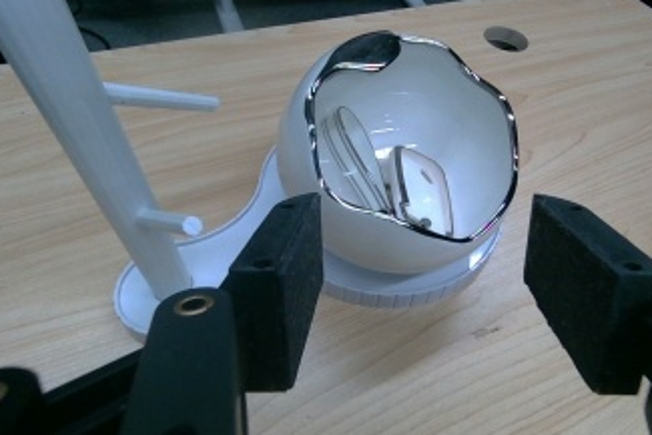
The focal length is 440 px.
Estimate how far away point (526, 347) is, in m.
0.255
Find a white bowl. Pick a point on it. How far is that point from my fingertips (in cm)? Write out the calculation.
Where the fingertips would meet: pixel (420, 231), depth ≈ 11.4 cm
White bowl: pixel (396, 143), depth ≈ 28.2 cm
Ahead = object depth − fingertip depth = 28.2 − 11.4 = 16.8 cm
Right of the fingertips ≈ -0.1 cm
Down from the fingertips ≈ -4.6 cm
Distance = √(ahead² + right² + down²) = √(16.8² + (-0.1)² + (-4.6)²) = 17.4 cm
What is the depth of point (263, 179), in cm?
29.2
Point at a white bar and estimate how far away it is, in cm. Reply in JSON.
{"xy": [139, 97], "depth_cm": 15.9}
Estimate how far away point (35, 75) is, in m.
0.125
